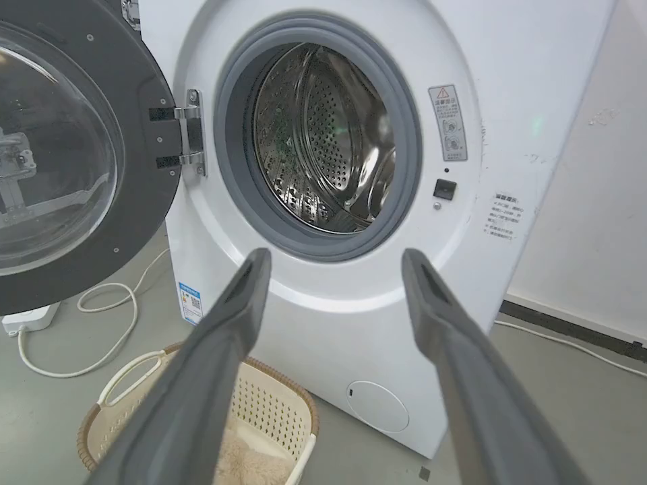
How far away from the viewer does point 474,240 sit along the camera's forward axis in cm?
36.9

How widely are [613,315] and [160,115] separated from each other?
1.092 meters

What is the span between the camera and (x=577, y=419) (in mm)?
662

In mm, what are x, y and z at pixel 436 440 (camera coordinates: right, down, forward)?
(182, 321, 528)

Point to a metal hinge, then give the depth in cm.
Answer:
(189, 135), 54.6 cm

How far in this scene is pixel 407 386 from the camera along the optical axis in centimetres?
51.0

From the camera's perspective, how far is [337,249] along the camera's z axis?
0.498m

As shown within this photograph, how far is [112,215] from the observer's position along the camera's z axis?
0.504 metres

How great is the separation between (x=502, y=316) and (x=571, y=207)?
34.8 cm

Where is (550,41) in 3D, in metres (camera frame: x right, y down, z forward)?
(0.195, -0.173, 0.272)

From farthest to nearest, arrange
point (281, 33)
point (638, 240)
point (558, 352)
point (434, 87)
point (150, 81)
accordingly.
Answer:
point (558, 352), point (638, 240), point (150, 81), point (281, 33), point (434, 87)

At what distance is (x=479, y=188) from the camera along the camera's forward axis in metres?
0.345

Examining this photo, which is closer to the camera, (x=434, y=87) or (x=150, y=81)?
(x=434, y=87)

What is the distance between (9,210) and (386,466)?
67.7 centimetres

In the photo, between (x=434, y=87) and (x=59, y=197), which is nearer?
(x=434, y=87)

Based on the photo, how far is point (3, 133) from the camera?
367mm

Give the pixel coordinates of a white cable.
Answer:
(108, 358)

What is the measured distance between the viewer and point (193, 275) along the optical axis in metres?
0.695

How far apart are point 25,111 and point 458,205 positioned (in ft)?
1.692
